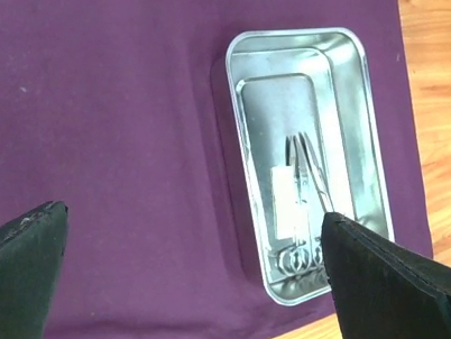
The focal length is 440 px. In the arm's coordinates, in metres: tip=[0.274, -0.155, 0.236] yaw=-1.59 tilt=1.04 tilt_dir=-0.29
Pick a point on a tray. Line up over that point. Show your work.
Tray: pixel (367, 147)
Where the gripper would land: (79, 210)
Offset right in the image ≈ 0.277 m
Offset up in the image ≈ 0.069 m
Image right, in the arm's axes = (cos(yaw), sin(yaw)) = (cos(-1.59), sin(-1.59)) = (-0.019, -1.000)
Image up, in the arm's axes = (-sin(yaw), cos(yaw)) = (1.000, -0.019)
Move = offset right · image right + offset up · image up = 0.277 · (-0.019, -1.000) + 0.069 · (1.000, -0.019) = (0.064, -0.278) m
New position = tip + move = (0.274, -0.155) + (0.064, -0.278) = (0.338, -0.433) m
Distance to move = √(0.064² + (-0.278)²) = 0.285 m
Already lined up (within 0.02 m)? 0.285 ≥ 0.02, so no
